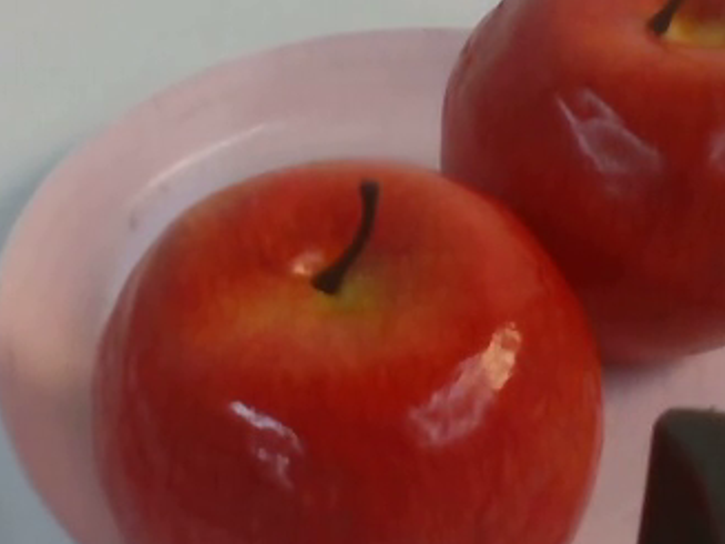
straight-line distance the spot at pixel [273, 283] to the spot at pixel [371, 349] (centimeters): 1.9
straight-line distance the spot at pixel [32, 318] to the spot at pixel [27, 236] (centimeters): 2.0
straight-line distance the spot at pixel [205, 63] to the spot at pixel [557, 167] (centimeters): 14.3
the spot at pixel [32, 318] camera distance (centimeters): 26.9
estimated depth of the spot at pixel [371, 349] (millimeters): 191
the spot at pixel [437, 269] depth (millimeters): 201
